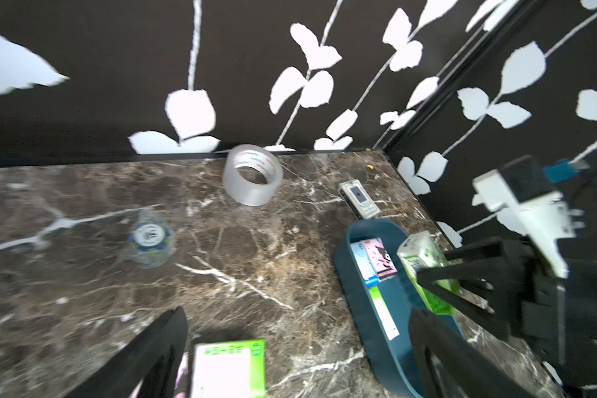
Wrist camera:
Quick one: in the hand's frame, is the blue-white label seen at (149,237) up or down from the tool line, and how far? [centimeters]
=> 6.5 cm down
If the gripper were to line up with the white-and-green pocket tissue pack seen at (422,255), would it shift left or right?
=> right
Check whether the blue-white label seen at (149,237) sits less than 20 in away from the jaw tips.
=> yep
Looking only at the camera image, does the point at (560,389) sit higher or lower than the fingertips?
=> lower
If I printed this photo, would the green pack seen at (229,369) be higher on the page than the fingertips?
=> nope
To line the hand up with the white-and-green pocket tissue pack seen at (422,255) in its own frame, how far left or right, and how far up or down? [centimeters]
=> 12.9 cm right and 7.5 cm down
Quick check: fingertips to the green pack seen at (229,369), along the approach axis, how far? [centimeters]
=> 6.9 cm
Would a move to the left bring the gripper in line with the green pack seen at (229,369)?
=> yep
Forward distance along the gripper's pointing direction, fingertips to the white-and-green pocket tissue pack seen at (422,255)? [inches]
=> 4.8 in
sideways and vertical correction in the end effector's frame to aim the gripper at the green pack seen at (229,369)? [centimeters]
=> 7.6 cm left and 17.4 cm down
